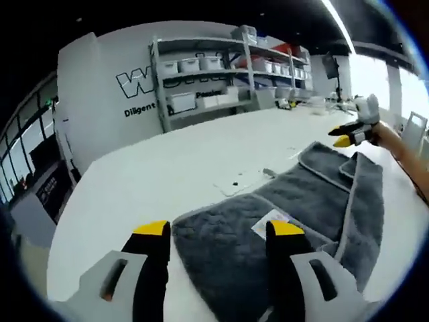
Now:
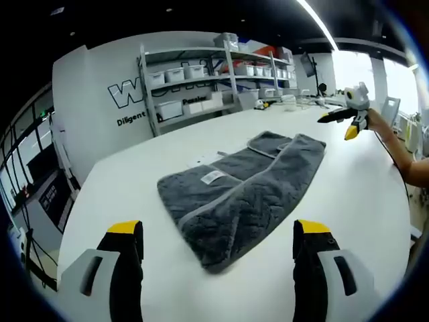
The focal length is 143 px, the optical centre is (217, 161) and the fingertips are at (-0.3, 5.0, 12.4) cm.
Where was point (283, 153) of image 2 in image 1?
[358, 186]
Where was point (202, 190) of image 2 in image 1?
[260, 255]
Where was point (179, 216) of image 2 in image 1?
[226, 310]
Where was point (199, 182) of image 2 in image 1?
[249, 233]
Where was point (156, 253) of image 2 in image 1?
out of view
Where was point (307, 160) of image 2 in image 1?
[380, 197]
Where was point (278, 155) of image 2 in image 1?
[352, 188]
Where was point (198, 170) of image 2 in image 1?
[242, 204]
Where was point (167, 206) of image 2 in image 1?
[199, 285]
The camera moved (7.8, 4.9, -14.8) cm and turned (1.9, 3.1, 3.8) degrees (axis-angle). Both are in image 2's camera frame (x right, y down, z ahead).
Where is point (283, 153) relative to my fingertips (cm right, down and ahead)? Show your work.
Same point in image 1: (358, 186)
Lens distortion: too large to triangulate
Depth ~ 30.1 cm
Right of the camera ~ 15.2 cm
Down from the camera ~ -1.6 cm
From the fingertips = (right, down, depth) - fingertips = (15.2, -1.6, 30.1) - (-0.3, 5.0, 12.4) = (15.5, -6.6, 17.7) cm
Would the fingertips close on that exact spot? no
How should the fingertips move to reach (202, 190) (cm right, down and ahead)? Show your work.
Same point in image 1: (260, 255)
Lens distortion: too large to triangulate
Depth ~ 27.7 cm
Right of the camera ~ -2.9 cm
Down from the camera ~ 5.9 cm
From the fingertips = (right, down, depth) - fingertips = (-2.9, 5.9, 27.7) - (-0.3, 5.0, 12.4) = (-2.6, 0.9, 15.3) cm
Would the fingertips close on that exact spot? no
